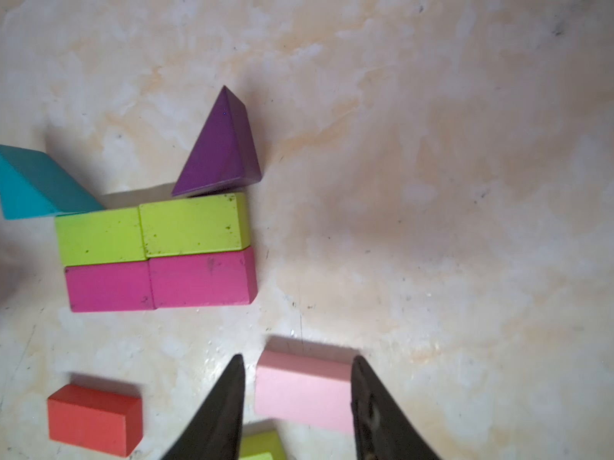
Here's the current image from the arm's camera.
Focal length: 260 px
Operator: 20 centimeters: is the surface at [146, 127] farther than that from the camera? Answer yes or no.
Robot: no
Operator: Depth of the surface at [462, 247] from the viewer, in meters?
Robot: It's 0.143 meters away.
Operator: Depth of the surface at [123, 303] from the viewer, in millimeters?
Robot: 151 millimeters from the camera.
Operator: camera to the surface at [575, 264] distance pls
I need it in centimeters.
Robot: The camera is 13.9 centimeters from the surface at [575, 264].
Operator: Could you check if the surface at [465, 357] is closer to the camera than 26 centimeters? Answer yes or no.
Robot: yes
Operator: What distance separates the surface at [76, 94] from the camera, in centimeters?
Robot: Close to 15.6 centimeters.
